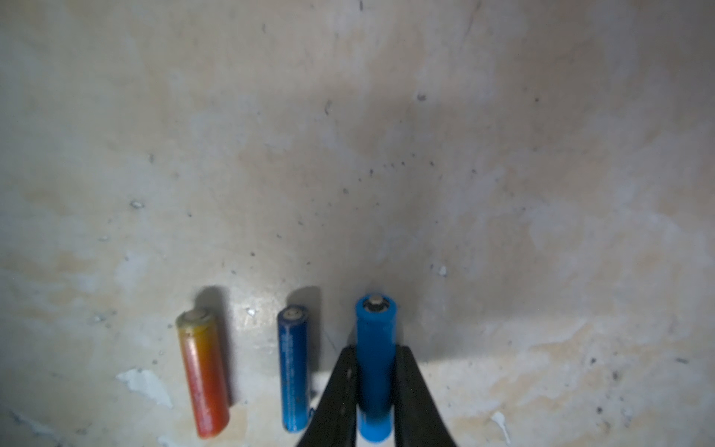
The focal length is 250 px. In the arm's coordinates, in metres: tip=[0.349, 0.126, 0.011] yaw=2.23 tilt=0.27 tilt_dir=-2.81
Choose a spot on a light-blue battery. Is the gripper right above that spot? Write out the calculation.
Light-blue battery: pixel (374, 371)
Where the gripper would land: (365, 362)
Gap right in the image ≈ 0.001 m
Gap up in the image ≈ 0.008 m, after correcting for the viewing angle (in raw pixels, the point is below the landing spot)
Image right, in the arm's axes = (cos(yaw), sin(yaw)) = (cos(2.23), sin(2.23)) = (-0.612, 0.790)
Image up, in the arm's axes = (-sin(yaw), cos(yaw)) = (-0.790, -0.612)
Move = gap right * image right + gap up * image up = 0.001 * (-0.612, 0.790) + 0.008 * (-0.790, -0.612) = (-0.007, -0.004) m
Goal = tip + move = (0.349, 0.126) + (-0.007, -0.004) = (0.342, 0.122) m
Length of the move = sqrt((-0.007)^2 + (-0.004)^2) = 0.008 m
Lined up (within 0.02 m)? 0.008 < 0.02, so yes
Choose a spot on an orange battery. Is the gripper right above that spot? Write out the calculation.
Orange battery: pixel (203, 371)
Where the gripper would land: (365, 362)
Gap right in the image ≈ -0.054 m
Gap up in the image ≈ 0.007 m, after correcting for the viewing angle (in raw pixels, the point is below the landing spot)
Image right, in the arm's axes = (cos(yaw), sin(yaw)) = (cos(2.23), sin(2.23)) = (-0.612, 0.790)
Image up, in the arm's axes = (-sin(yaw), cos(yaw)) = (-0.790, -0.612)
Move = gap right * image right + gap up * image up = -0.054 * (-0.612, 0.790) + 0.007 * (-0.790, -0.612) = (0.028, -0.047) m
Goal = tip + move = (0.349, 0.126) + (0.028, -0.047) = (0.377, 0.079) m
Length of the move = sqrt(0.028^2 + (-0.047)^2) = 0.055 m
Lined up (within 0.02 m)? 0.055 >= 0.02, so no
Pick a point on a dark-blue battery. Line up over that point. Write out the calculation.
Dark-blue battery: pixel (292, 368)
Where the gripper would land: (365, 362)
Gap right in the image ≈ -0.025 m
Gap up in the image ≈ 0.007 m, after correcting for the viewing angle (in raw pixels, the point is below the landing spot)
Image right, in the arm's axes = (cos(yaw), sin(yaw)) = (cos(2.23), sin(2.23)) = (-0.612, 0.790)
Image up, in the arm's axes = (-sin(yaw), cos(yaw)) = (-0.790, -0.612)
Move = gap right * image right + gap up * image up = -0.025 * (-0.612, 0.790) + 0.007 * (-0.790, -0.612) = (0.010, -0.024) m
Goal = tip + move = (0.349, 0.126) + (0.010, -0.024) = (0.359, 0.102) m
Length of the move = sqrt(0.010^2 + (-0.024)^2) = 0.026 m
Lined up already (within 0.02 m)? 0.026 >= 0.02, so no
